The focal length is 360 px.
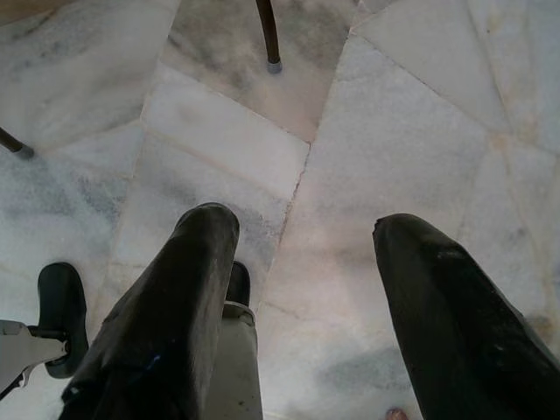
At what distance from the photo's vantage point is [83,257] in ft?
2.062

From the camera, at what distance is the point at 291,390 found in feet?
2.140

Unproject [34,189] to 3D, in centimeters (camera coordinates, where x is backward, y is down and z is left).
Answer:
(-62.6, -2.6, 44.2)

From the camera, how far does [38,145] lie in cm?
63.1

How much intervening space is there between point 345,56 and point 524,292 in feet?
1.938

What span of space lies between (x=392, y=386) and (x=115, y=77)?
0.783 metres

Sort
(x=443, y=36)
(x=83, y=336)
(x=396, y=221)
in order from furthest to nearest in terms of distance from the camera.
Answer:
1. (x=443, y=36)
2. (x=83, y=336)
3. (x=396, y=221)

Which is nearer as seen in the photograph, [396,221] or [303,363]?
[396,221]

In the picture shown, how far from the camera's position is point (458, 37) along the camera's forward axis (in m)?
0.695

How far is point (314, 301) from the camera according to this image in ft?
2.158

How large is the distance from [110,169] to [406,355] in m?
0.658

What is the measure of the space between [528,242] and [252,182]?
56.4cm

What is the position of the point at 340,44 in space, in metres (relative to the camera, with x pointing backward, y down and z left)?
(-0.674, -0.309, -0.119)

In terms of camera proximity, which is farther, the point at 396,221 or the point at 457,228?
the point at 457,228

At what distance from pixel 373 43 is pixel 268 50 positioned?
8.66 inches

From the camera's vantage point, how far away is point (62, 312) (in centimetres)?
59.0

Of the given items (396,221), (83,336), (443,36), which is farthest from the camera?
(443,36)

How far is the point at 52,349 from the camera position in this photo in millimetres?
527

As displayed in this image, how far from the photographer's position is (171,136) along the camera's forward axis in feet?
2.121

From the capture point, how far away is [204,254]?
0.236ft

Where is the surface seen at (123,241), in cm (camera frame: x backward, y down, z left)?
(-63.4, 6.9, 28.3)

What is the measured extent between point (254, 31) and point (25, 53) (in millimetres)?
420
